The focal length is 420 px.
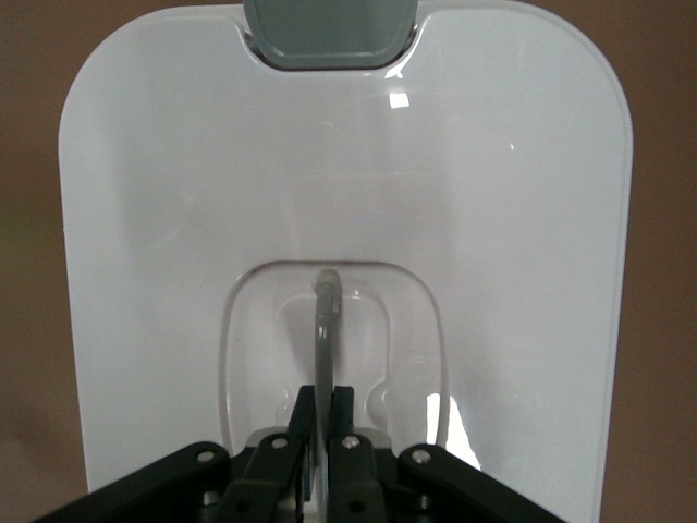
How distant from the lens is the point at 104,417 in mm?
178

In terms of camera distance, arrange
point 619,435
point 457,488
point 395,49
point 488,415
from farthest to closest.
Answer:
point 619,435 > point 488,415 > point 395,49 > point 457,488

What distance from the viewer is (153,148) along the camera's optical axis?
161mm

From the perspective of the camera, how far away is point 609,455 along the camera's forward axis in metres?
0.475

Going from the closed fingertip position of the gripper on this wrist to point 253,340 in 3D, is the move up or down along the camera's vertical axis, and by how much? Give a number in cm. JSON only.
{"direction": "up", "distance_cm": 3.2}

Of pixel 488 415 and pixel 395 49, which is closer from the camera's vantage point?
pixel 395 49

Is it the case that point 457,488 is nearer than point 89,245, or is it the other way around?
point 457,488

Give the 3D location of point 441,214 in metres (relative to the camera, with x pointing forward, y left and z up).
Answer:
(0.157, -0.033, 0.019)

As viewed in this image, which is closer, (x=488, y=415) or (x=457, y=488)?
(x=457, y=488)

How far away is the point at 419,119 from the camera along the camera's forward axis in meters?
0.152

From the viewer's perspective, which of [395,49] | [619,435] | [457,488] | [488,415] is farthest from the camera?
[619,435]

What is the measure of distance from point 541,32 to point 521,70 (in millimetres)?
15

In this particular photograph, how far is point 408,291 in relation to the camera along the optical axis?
0.540 feet

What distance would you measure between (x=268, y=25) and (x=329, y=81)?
1.13 inches

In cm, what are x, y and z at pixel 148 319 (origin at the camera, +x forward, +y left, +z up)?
(17.1, 8.3, -2.2)

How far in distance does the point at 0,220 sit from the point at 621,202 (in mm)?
624

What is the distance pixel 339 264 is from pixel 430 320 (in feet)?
0.138

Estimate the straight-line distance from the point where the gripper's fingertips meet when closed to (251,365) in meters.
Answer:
0.039

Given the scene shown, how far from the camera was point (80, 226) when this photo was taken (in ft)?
0.551

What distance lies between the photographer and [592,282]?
0.157 metres

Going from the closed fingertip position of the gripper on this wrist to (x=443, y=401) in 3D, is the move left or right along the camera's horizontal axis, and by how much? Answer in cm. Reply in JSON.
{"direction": "right", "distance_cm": 4.7}

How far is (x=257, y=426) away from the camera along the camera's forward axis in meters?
0.181

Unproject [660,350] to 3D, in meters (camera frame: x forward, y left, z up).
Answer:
(0.448, -0.331, -0.090)

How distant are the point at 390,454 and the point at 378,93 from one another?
120 mm

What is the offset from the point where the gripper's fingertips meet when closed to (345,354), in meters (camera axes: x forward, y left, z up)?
(0.006, -0.008, 0.027)

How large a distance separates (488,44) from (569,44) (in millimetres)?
28

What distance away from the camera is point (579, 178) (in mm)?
152
